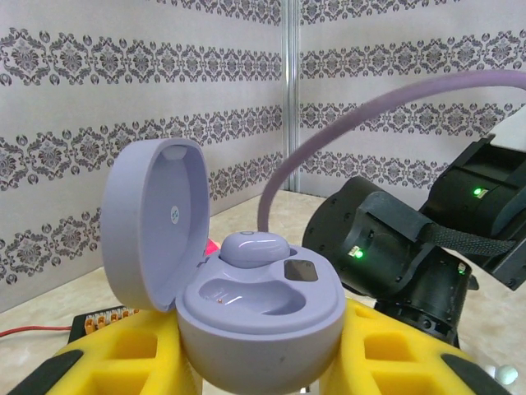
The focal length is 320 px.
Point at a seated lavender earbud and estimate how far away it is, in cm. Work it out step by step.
Pixel: (247, 250)
Edge pixels: (220, 249), (289, 249)
Apparent size = 289 - 220 = 69 px
Physical size: about 2.0 cm
Depth = focal length * physical size / apparent size = 320 * 2.0 / 69 = 9.3 cm
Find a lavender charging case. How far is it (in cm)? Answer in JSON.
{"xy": [260, 304], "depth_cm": 7.8}
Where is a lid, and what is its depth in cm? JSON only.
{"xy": [156, 206], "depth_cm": 8.3}
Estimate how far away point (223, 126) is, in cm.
75.3
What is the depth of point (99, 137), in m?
0.529
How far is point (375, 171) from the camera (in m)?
0.850
